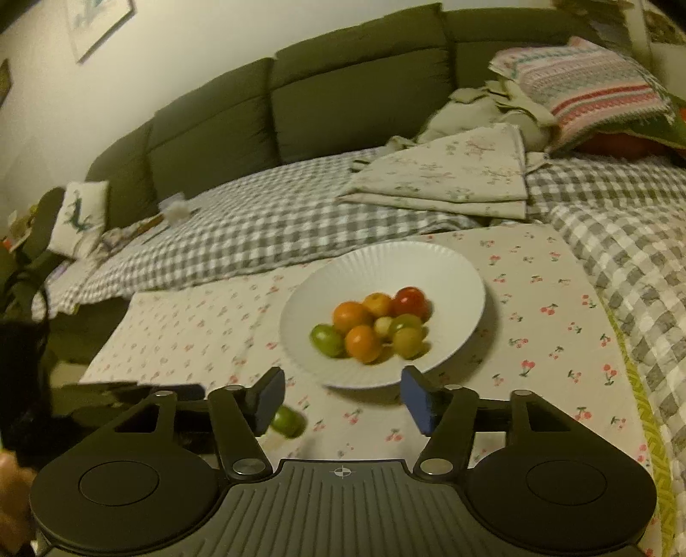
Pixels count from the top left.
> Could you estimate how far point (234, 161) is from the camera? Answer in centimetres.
97.0 cm
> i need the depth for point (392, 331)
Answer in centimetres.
29.1 cm
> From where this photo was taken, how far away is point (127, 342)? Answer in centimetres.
49.0 cm
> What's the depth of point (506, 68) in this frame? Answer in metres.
0.492 m
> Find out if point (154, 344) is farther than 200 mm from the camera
Yep
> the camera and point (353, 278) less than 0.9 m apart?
Yep
